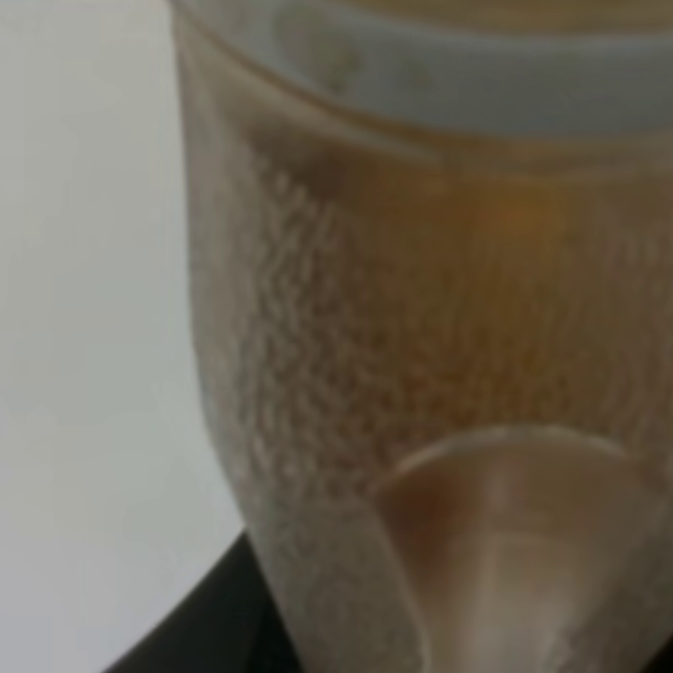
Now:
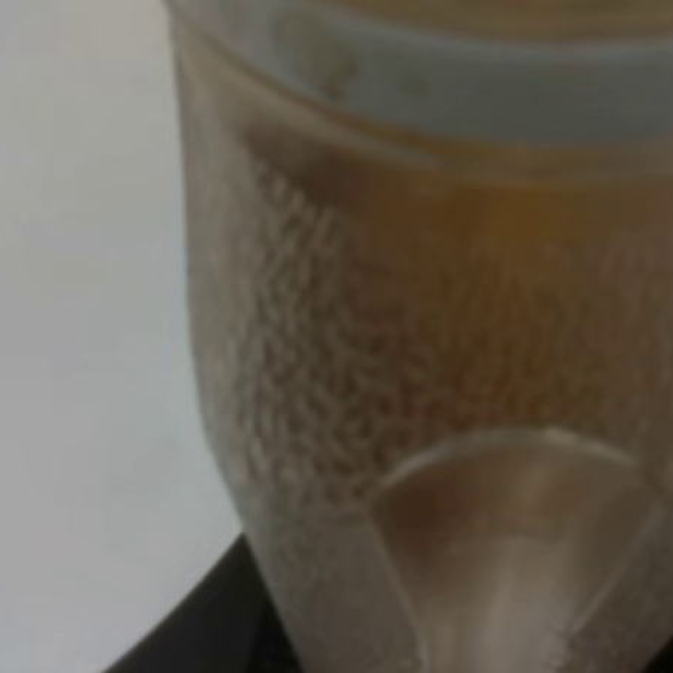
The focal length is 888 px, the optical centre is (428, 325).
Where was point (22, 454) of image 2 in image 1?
[96, 468]
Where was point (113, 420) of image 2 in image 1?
[178, 432]
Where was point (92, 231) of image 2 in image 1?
[147, 246]
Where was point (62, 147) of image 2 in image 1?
[115, 166]
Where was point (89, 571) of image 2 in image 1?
[165, 586]
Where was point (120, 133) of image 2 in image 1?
[167, 151]
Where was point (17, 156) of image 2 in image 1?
[74, 177]
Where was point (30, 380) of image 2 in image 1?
[99, 395]
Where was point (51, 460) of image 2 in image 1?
[122, 473]
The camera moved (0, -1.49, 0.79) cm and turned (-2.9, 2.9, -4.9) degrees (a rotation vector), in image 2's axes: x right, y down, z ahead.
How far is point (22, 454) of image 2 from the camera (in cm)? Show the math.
Same point in image 1: (96, 468)
Lens distortion: small
With the camera's turn undone = (96, 468) rotated by (2.9, -2.9, 4.9) degrees = (37, 394)
Parallax in y = 394 - 454 = -60 px
Pixels from centre = 394 - 325 = 69 px
Depth = (focal length × move down - pixels from centre × move ahead) / parallax = (888 × (-1.49) - 69 × 0.79) / (-60) = (-1323.12 - 54.51) / (-60) = -1377.63 / (-60) = 23.0 cm
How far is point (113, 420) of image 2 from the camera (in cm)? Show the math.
Same point in image 1: (178, 432)
Lens distortion: small
With the camera's turn undone = (178, 432) rotated by (2.9, -2.9, 4.9) degrees = (124, 364)
Parallax in y = 364 - 420 = -56 px
Pixels from centre = 364 - 325 = 39 px
Depth = (focal length × move down - pixels from centre × move ahead) / parallax = (888 × (-1.49) - 39 × 0.79) / (-56) = (-1323.12 - 30.81) / (-56) = -1353.93 / (-56) = 24.2 cm
